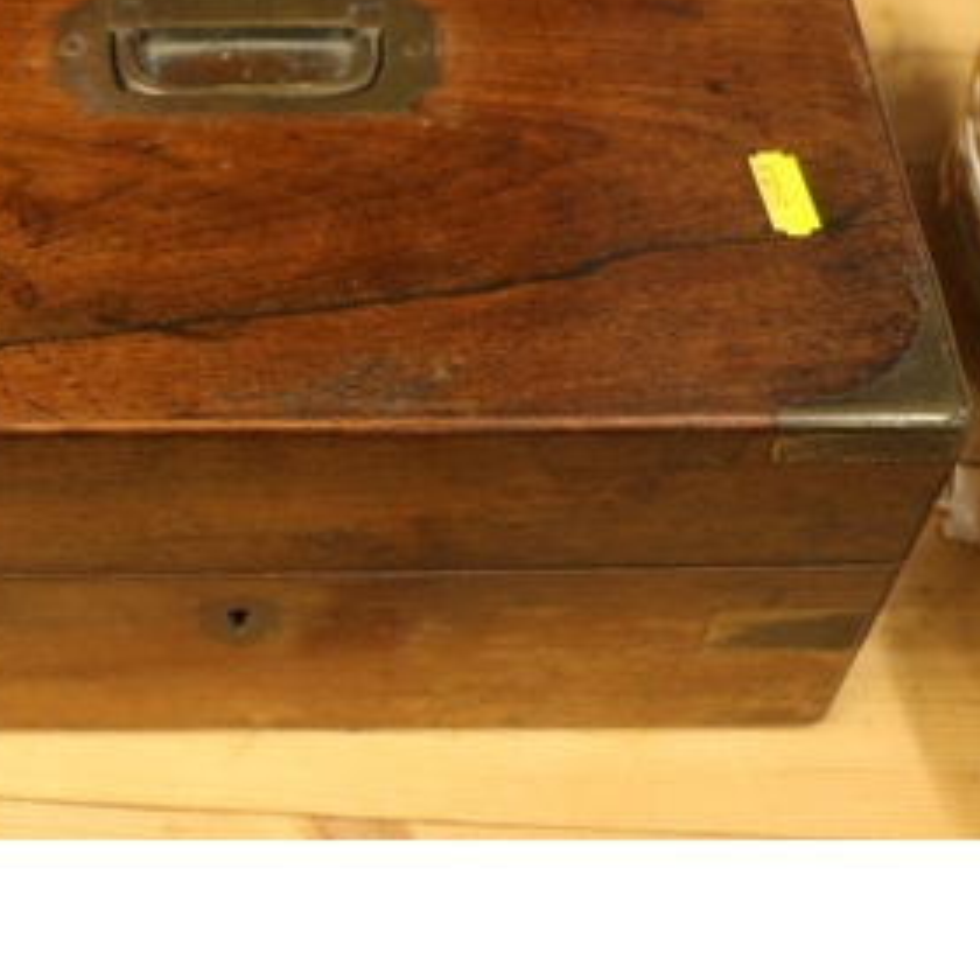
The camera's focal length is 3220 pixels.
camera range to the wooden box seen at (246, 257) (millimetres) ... 729
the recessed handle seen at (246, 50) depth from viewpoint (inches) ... 30.5
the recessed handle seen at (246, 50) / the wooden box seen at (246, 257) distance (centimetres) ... 6.8
